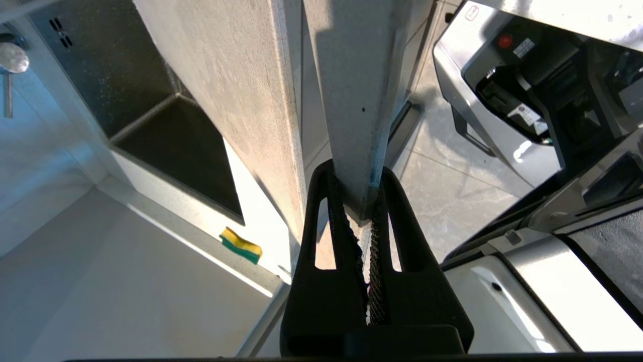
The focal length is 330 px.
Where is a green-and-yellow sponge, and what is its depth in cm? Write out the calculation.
Position in the image: (237, 244)
Opposite edges: (221, 233), (260, 257)
Apparent size = √((260 - 221)² + (257 - 233)²) = 46 px
Real size ≈ 9.9 cm
Distance = focal length · real size / apparent size = 330 · 9.9 / 46 = 71.0 cm
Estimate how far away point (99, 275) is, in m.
0.773
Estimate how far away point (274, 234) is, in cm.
59.8
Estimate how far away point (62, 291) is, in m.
0.741
